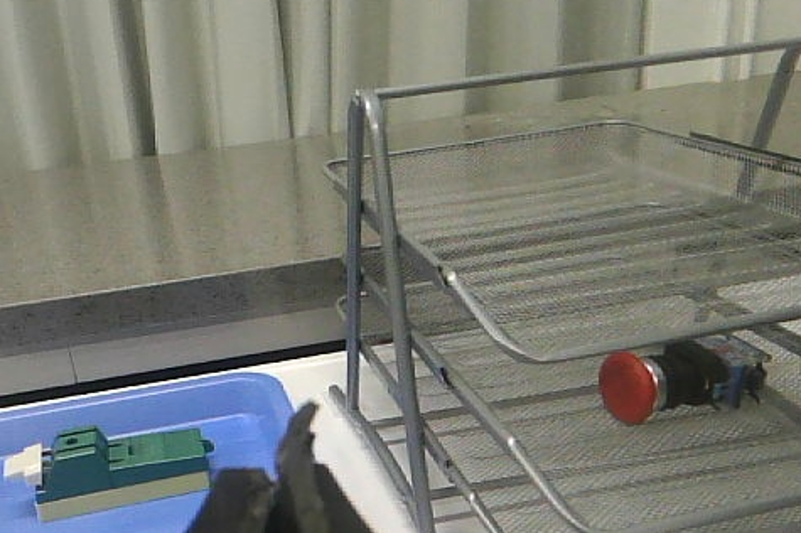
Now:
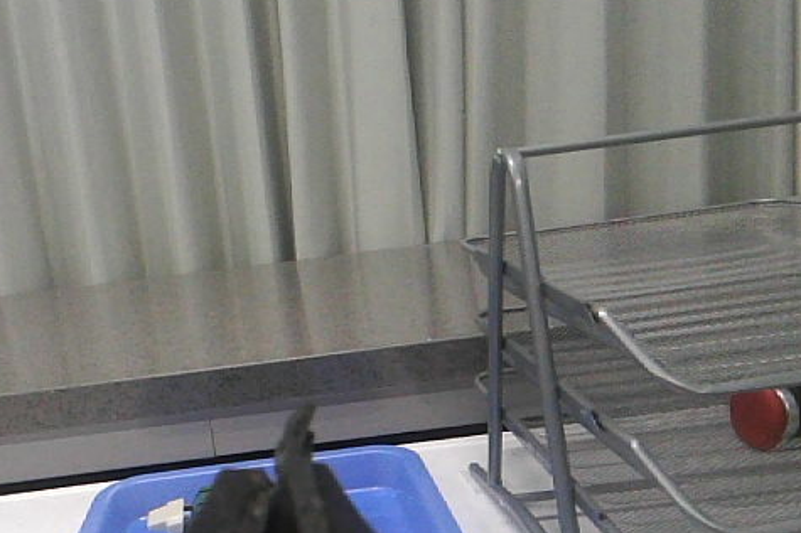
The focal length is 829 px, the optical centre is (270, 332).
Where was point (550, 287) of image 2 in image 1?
[405, 240]
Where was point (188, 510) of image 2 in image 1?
[46, 455]
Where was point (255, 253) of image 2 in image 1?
[114, 146]
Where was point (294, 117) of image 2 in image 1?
out of view
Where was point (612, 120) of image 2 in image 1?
[476, 10]
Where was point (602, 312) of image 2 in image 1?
[451, 276]
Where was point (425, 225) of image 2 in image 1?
[290, 116]
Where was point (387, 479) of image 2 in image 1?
[250, 406]
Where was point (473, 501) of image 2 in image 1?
[331, 425]
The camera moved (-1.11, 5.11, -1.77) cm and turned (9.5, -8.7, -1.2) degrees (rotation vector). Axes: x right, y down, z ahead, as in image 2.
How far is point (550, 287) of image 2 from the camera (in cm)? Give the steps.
In image 1: (405, 240)
Lens distortion: small
With the camera's turn undone = (405, 240) rotated by (-9.5, 8.7, 1.2) degrees = (538, 382)
Disparity in y = 382 - 287 = 95 px
Pixels from centre = 382 - 332 = 50 px
Depth = (focal length * move down - pixels from centre * move ahead) / disparity = (829 * 5.11 - 50 * (-1.77)) / 95 = (4236.19 - (-88.5)) / 95 = 4324.69 / 95 = 45.5 cm
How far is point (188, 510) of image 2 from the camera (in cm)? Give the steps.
In image 1: (46, 455)
Lens distortion: small
With the camera's turn undone = (46, 455) rotated by (-9.5, 8.7, 1.2) degrees = (167, 591)
Disparity in y = 591 - 510 = 81 px
Pixels from centre = 591 - 332 = 259 px
Depth = (focal length * move down - pixels from centre * move ahead) / disparity = (829 * 5.11 - 259 * (-1.77)) / 81 = (4236.19 - (-458.43)) / 81 = 4694.62 / 81 = 58.0 cm
